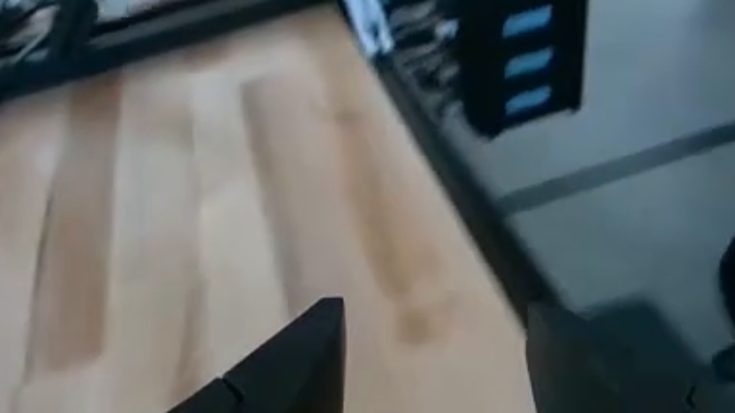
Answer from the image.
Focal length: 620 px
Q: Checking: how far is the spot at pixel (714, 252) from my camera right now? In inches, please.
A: ~50.1 inches.
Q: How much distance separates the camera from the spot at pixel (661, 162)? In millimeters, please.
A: ~1504 millimeters.
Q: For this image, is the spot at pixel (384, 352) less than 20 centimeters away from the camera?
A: Nope.
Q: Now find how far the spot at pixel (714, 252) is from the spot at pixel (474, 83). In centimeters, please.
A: ~93.6 centimeters.
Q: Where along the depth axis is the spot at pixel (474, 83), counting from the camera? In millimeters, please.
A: ~604 millimeters.
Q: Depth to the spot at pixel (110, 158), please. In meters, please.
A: ~0.419 meters.
